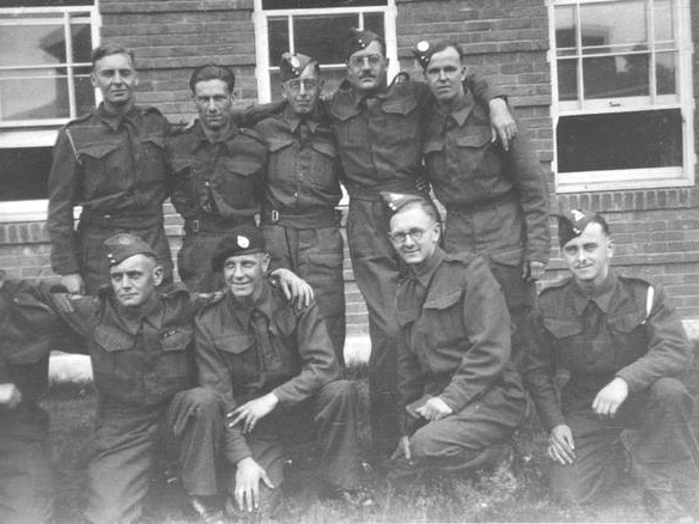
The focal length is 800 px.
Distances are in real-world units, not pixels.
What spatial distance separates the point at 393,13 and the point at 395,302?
2.93 metres

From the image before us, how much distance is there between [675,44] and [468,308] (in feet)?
12.1

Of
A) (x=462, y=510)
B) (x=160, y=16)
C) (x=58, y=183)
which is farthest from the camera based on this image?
(x=160, y=16)

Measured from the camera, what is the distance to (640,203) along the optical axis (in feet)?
19.9

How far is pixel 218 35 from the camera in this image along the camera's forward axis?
585 cm

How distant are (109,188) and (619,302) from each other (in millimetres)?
2570

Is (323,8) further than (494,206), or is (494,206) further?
(323,8)

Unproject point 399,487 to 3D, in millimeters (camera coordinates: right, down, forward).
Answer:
(227, 1032, 3678)

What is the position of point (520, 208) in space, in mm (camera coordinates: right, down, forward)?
(860, -269, 4056)

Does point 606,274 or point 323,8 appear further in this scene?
point 323,8

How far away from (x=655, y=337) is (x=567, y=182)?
283cm

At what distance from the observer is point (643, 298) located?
3.65m

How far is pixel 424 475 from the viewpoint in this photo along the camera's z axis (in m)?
3.59

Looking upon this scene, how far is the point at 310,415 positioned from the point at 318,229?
96 centimetres

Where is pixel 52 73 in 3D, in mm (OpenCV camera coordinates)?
(-2208, -1400, 5965)

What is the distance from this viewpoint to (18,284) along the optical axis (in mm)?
3820

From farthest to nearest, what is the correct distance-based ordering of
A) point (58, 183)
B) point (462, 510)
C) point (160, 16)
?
point (160, 16) → point (58, 183) → point (462, 510)

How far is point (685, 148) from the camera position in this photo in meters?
6.13

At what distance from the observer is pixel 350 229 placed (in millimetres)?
4176

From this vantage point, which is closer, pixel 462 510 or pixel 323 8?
pixel 462 510

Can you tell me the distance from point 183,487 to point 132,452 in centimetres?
29

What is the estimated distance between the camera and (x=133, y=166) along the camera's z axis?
163 inches

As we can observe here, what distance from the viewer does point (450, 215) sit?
4118mm
